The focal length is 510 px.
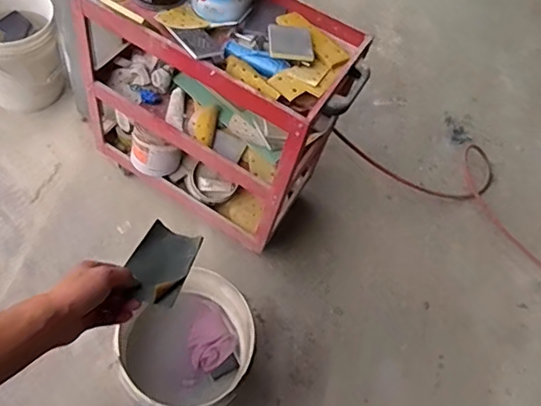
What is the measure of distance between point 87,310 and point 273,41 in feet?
2.569

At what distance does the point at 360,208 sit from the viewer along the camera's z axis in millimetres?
1829

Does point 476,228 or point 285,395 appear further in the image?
point 476,228

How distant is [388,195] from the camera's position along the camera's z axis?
184.1 centimetres

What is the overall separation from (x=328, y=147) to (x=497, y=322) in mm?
771

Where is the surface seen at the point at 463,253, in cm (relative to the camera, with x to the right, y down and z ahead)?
(62.5, 14.8, 172.8)

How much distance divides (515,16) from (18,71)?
2.186 metres

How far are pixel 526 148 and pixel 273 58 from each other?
4.434ft

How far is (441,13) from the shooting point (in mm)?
2367

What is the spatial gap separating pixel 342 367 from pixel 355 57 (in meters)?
0.868

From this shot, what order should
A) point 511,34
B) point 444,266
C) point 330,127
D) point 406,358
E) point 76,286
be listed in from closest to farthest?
point 76,286, point 330,127, point 406,358, point 444,266, point 511,34

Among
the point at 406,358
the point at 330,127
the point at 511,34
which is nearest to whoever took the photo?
the point at 330,127

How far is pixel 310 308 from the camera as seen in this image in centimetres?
159.5

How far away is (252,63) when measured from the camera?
1093 mm

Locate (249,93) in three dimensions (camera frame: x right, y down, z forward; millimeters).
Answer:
(-45, -235, 1042)

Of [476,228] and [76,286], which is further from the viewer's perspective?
[476,228]

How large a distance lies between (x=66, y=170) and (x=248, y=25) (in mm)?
882

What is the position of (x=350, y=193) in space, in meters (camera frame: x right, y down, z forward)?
(0.284, -0.048, 1.848)

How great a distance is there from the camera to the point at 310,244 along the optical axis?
172.8 cm

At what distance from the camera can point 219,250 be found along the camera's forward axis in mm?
1700

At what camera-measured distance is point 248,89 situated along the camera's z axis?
3.404 ft

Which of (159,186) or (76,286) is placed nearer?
(76,286)

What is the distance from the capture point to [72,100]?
1.809m
